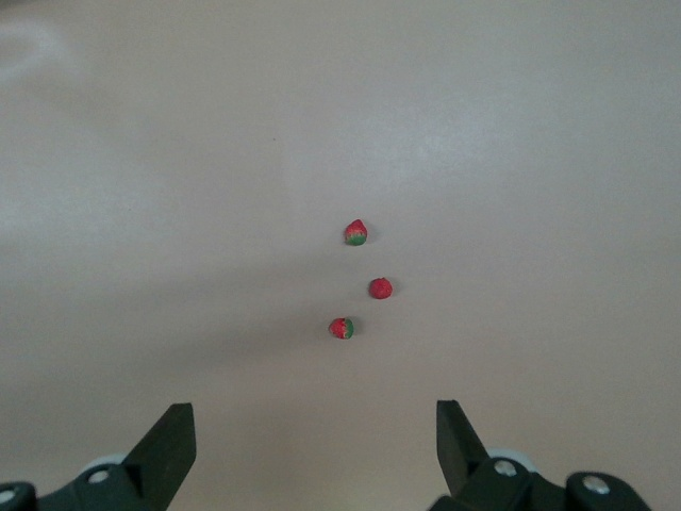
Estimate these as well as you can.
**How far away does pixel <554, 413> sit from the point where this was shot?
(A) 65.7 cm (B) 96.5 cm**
A

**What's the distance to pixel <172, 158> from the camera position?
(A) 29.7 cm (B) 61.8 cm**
B

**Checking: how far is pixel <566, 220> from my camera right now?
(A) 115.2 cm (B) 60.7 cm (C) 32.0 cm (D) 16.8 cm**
B

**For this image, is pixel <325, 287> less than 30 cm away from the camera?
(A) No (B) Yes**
A

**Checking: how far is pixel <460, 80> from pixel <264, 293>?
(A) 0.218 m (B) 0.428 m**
B

